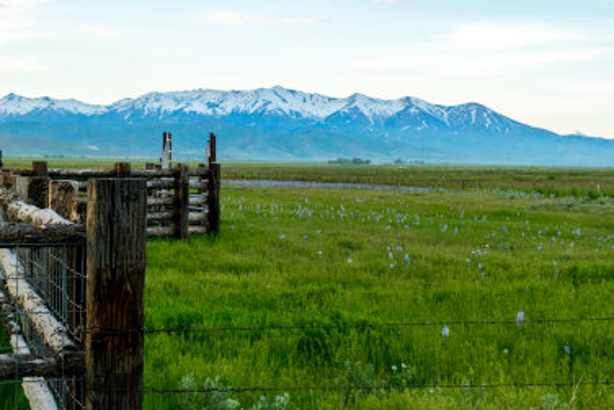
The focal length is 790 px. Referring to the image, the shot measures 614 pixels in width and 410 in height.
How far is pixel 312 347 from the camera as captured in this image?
898 cm

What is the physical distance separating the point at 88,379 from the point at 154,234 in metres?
15.4

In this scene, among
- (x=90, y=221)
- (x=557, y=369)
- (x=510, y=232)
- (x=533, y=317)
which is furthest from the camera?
(x=510, y=232)

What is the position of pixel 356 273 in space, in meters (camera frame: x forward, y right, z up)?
(14.41, 0.92, -1.26)

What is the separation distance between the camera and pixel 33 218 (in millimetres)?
5496

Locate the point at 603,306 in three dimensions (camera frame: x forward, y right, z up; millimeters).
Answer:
(11470, 4382, -1497)

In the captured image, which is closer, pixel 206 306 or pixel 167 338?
pixel 167 338

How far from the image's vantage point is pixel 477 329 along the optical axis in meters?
9.91

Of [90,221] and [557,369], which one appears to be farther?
[557,369]

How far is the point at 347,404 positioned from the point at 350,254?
34.0 feet

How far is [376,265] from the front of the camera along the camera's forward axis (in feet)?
50.8

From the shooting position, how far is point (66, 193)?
548cm

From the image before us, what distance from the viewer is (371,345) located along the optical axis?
354 inches

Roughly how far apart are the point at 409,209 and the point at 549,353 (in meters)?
24.4

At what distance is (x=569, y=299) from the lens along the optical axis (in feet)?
39.2

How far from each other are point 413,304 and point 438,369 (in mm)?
3601

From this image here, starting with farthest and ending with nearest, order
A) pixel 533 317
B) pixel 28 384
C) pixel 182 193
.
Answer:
pixel 182 193, pixel 533 317, pixel 28 384

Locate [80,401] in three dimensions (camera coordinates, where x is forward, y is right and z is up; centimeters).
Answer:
(478, -136, -118)

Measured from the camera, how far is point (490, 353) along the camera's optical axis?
340 inches

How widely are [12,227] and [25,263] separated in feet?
22.4

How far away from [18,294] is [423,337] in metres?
4.52

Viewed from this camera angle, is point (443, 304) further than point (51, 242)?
Yes

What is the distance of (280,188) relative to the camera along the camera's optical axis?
63.5 metres
